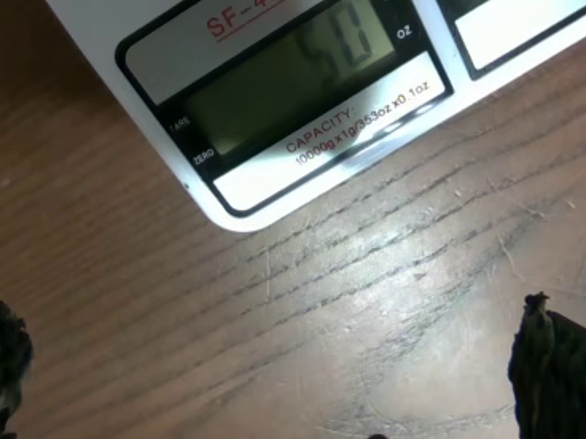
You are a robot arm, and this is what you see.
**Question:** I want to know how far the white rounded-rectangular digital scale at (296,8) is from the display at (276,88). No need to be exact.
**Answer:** 20mm

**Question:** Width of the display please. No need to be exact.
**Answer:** 20mm

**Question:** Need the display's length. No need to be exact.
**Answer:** 52mm

